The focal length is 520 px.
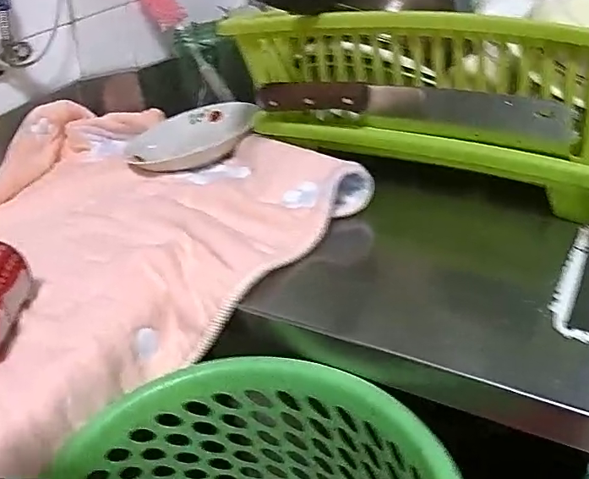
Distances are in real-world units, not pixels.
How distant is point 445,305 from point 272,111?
282 mm

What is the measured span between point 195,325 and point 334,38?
0.950ft

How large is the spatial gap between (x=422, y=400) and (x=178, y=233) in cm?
25.7

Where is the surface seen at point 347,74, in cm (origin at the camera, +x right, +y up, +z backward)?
(4.7, 16.0, -48.4)

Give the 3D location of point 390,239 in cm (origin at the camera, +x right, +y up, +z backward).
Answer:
(7.9, 0.0, -42.8)

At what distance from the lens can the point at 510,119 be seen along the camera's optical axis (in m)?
0.401

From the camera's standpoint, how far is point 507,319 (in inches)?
12.65

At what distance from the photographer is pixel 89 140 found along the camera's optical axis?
0.790 meters

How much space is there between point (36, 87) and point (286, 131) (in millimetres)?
516

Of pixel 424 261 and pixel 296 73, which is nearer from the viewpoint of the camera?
pixel 424 261

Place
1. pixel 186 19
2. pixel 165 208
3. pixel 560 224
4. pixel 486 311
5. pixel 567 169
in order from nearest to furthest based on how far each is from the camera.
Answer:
pixel 486 311, pixel 567 169, pixel 560 224, pixel 165 208, pixel 186 19

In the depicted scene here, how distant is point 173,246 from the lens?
0.436m

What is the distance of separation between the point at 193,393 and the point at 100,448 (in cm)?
7.9

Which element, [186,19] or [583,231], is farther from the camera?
[186,19]

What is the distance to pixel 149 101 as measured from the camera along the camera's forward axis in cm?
76.3

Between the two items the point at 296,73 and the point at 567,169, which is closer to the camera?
the point at 567,169

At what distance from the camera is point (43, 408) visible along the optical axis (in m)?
0.311

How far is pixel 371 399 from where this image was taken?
31.6 cm

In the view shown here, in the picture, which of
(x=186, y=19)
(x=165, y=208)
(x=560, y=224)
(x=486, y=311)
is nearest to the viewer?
(x=486, y=311)

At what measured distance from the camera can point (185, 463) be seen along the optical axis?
0.371m

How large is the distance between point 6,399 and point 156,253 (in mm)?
171

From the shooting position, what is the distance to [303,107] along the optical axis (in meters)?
0.499

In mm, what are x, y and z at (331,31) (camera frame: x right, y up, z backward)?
(29, 197, -463)
